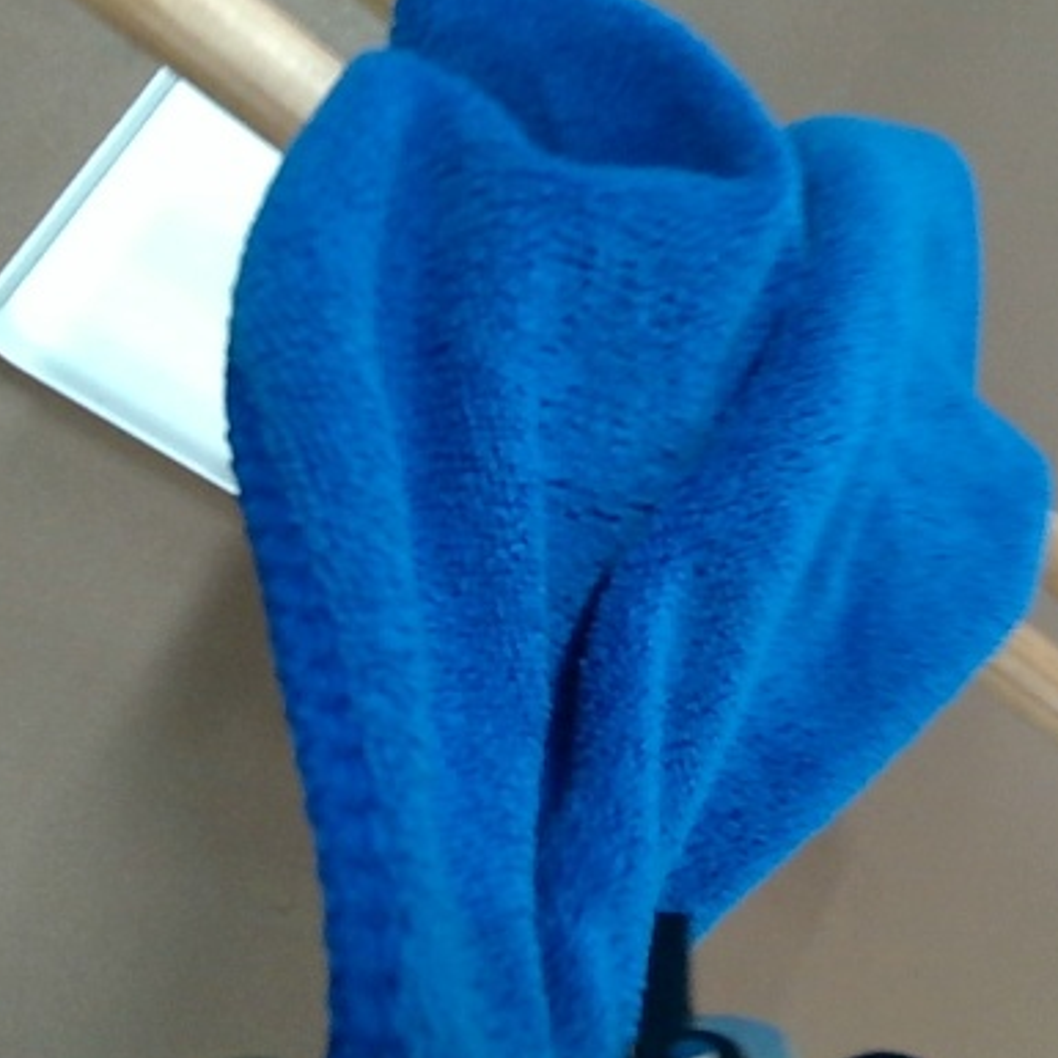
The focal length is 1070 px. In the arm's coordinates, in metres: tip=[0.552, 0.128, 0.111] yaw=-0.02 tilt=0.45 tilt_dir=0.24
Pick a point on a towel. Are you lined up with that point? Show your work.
Towel: at (578, 531)
Where the gripper would land: (432, 828)
Offset right in the picture ~ -0.011 m (measured in the arm's xy plane; from this camera angle, the point appears right of the landing spot)
Offset up in the picture ~ 0.067 m
Picture right, in the arm's axes = (cos(yaw), sin(yaw)) = (cos(-0.02), sin(-0.02)) = (1.000, -0.020)
Picture up, in the arm's axes = (-sin(yaw), cos(yaw)) = (0.020, 1.000)
Move = offset right * picture right + offset up * picture up = -0.011 * (1.000, -0.020) + 0.067 * (0.020, 1.000) = (-0.010, 0.067) m
New position = tip + move = (0.552, 0.128) + (-0.010, 0.067) = (0.542, 0.195) m
Distance to move = sqrt((-0.010)**2 + 0.067**2) = 0.068 m
Lined up (within 0.02 m)? 0.068 >= 0.02, so no
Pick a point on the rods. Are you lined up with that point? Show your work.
Rods: at (152, 1)
Where the gripper would land: (432, 828)
Offset right in the picture ~ -0.062 m
Offset up in the picture ~ 0.132 m
Picture right, in the arm's axes = (cos(yaw), sin(yaw)) = (cos(-0.02), sin(-0.02)) = (1.000, -0.020)
Picture up, in the arm's axes = (-sin(yaw), cos(yaw)) = (0.020, 1.000)
Move = offset right * picture right + offset up * picture up = -0.062 * (1.000, -0.020) + 0.132 * (0.020, 1.000) = (-0.059, 0.133) m
New position = tip + move = (0.552, 0.128) + (-0.059, 0.133) = (0.493, 0.261) m
Distance to move = sqrt((-0.059)**2 + 0.133**2) = 0.145 m
Lined up (within 0.02 m)? 0.145 >= 0.02, so no
